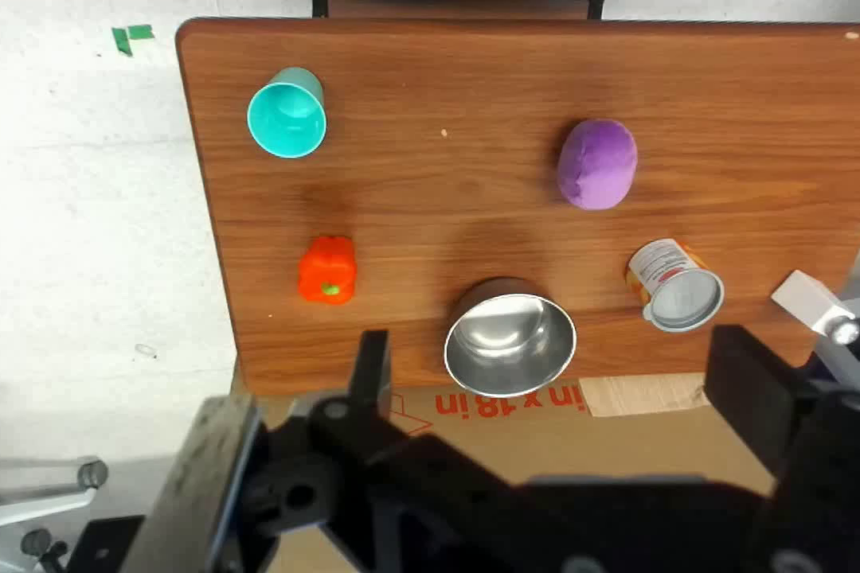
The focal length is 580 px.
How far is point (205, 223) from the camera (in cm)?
132.1
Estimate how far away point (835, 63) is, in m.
0.45
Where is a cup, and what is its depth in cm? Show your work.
Pixel: (287, 118)
Edges: (247, 118), (324, 109)
Apparent size = √((324 - 247)² + (118 - 109)²) = 78 px
True size ≈ 5.0 cm
Depth = focal length × true size / apparent size = 580 × 5.0 / 78 = 37.2 cm
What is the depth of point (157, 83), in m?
1.15
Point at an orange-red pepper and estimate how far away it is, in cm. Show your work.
Pixel: (328, 270)
Edges: (327, 235), (327, 304)
Apparent size = 304 - 235 = 69 px
True size ≈ 5.9 cm
Depth = focal length × true size / apparent size = 580 × 5.9 / 69 = 49.6 cm
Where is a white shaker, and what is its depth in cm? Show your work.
Pixel: (809, 302)
Edges: (784, 281), (857, 337)
Apparent size = √((857 - 784)² + (337 - 281)²) = 92 px
True size ≈ 8.7 cm
Depth = focal length × true size / apparent size = 580 × 8.7 / 92 = 54.8 cm
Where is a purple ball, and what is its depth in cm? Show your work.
Pixel: (598, 164)
Edges: (588, 210), (606, 118)
Apparent size = √((606 - 588)² + (210 - 118)²) = 94 px
True size ≈ 6.6 cm
Depth = focal length × true size / apparent size = 580 × 6.6 / 94 = 40.7 cm
